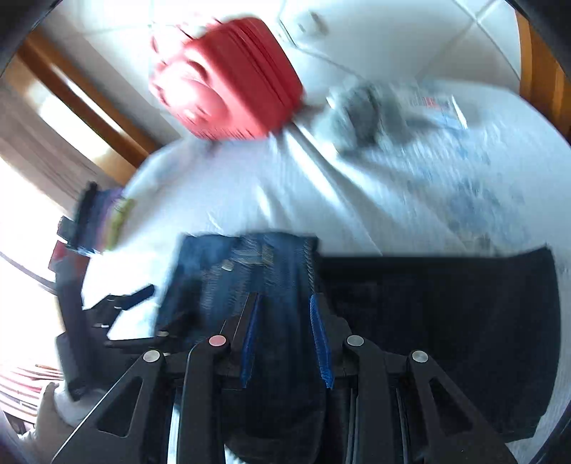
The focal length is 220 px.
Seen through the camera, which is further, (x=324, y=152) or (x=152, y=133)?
(x=152, y=133)

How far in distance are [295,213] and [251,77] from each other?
215mm

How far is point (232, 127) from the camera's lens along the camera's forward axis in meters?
0.35

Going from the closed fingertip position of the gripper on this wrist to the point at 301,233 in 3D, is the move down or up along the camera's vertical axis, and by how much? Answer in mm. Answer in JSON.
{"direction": "up", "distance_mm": 46}

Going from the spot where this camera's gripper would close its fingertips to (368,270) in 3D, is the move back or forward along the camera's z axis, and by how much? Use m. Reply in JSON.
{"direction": "forward", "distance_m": 0.054}

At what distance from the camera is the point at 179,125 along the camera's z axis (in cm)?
76.1

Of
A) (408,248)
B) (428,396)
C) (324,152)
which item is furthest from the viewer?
(324,152)

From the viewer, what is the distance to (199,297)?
8.24 inches

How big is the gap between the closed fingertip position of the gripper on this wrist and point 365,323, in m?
0.08

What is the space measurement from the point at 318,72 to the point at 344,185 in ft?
1.60

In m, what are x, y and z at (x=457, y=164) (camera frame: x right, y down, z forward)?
(0.202, -0.090, 0.185)

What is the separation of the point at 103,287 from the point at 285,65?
69.1 cm

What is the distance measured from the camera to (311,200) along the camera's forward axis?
0.26m

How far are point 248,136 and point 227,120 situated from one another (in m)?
0.05

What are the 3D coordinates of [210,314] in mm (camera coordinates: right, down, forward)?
(-70, 69, 192)

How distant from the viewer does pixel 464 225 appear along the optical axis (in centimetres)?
16.0

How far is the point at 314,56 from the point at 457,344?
26.72 inches

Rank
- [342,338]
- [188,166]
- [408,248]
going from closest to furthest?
[342,338] → [408,248] → [188,166]

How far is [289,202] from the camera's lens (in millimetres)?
271

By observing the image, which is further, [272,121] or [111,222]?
[111,222]

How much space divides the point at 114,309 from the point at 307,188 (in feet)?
0.93

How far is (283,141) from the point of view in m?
0.34

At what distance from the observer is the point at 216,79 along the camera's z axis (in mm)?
240

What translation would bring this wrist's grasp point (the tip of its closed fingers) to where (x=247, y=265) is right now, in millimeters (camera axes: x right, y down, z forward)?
(-34, -15, 66)

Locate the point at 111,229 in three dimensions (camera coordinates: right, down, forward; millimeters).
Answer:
(-519, -38, 510)

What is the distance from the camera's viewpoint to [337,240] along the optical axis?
0.718ft
